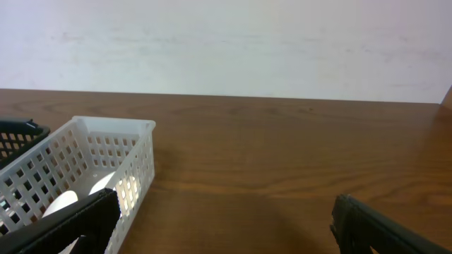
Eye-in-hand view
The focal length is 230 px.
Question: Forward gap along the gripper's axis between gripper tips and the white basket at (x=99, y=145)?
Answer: 218 millimetres

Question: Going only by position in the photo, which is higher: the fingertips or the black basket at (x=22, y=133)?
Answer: the black basket at (x=22, y=133)

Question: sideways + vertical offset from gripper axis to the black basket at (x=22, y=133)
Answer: left 274 millimetres / down 66 millimetres

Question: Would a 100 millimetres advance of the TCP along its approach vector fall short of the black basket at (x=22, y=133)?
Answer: yes

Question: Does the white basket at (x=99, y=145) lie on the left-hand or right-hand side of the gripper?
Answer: left

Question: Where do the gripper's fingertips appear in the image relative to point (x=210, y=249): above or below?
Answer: above

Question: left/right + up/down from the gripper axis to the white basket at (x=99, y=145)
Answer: left 183 millimetres / down 93 millimetres

